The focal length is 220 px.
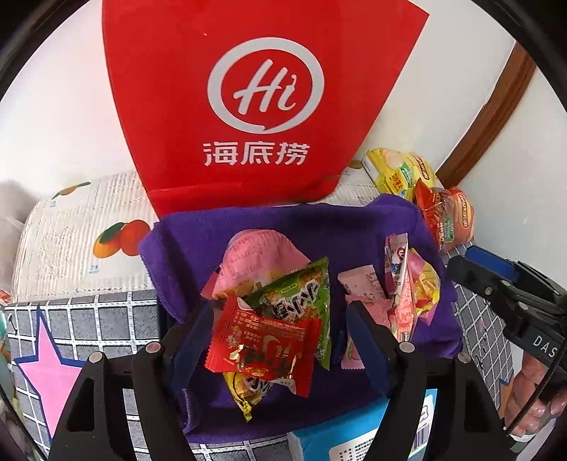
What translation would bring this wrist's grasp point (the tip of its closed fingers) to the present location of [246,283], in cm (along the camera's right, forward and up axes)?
(-2.6, 3.8, 0.6)

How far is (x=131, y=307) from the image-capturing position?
173 mm

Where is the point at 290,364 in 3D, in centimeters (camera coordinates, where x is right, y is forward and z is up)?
(0.7, 12.1, -7.4)

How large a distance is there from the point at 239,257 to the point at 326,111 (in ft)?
0.461

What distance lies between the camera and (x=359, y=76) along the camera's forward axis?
12.1cm

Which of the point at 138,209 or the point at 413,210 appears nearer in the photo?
the point at 138,209

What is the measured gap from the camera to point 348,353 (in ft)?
0.568

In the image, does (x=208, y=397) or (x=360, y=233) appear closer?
(x=208, y=397)

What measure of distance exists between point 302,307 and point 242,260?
6.0 centimetres

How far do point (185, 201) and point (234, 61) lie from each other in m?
0.151

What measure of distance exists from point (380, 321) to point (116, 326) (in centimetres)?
25.4

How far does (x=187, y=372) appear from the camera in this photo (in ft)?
0.235

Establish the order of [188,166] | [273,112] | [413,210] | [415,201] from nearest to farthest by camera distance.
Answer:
[273,112], [188,166], [413,210], [415,201]

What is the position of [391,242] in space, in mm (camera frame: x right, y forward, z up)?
(115, 202, 4)

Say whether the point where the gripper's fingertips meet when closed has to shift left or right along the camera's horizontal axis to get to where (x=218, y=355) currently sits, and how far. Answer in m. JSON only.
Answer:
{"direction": "left", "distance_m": 0.039}

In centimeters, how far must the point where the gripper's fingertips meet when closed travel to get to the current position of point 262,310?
2.9

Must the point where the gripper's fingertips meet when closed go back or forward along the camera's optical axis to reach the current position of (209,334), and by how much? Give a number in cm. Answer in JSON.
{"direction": "back", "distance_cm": 3.0}

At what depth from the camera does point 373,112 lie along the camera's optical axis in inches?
6.26

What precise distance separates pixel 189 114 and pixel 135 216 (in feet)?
0.528

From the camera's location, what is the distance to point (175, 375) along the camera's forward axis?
0.062 m

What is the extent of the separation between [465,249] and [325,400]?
0.395 metres

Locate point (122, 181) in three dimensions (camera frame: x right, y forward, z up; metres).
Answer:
(-0.226, 0.243, 0.093)

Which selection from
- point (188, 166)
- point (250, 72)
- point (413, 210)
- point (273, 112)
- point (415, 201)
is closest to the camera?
point (250, 72)

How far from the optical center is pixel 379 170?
0.314 metres

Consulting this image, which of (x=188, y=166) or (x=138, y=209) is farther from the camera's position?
(x=138, y=209)

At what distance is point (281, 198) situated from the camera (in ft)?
0.810

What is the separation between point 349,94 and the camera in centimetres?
13.8
